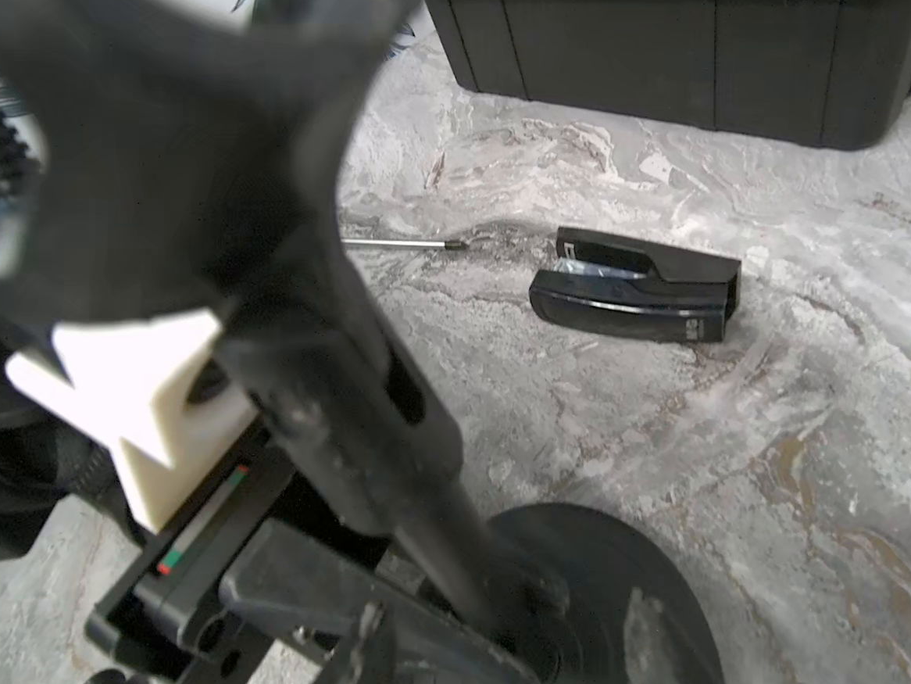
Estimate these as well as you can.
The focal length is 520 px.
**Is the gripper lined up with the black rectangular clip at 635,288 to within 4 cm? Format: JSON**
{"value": false}

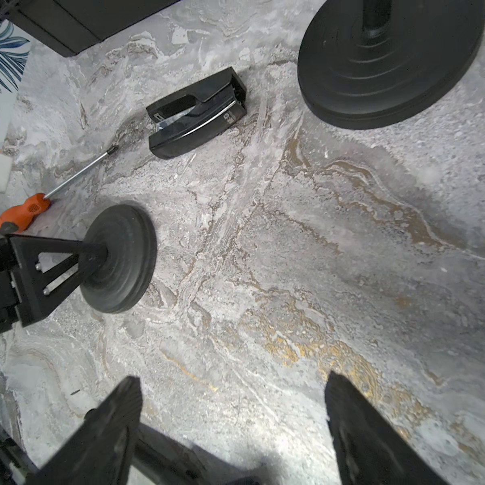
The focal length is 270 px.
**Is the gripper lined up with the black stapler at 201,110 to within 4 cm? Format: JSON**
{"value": false}

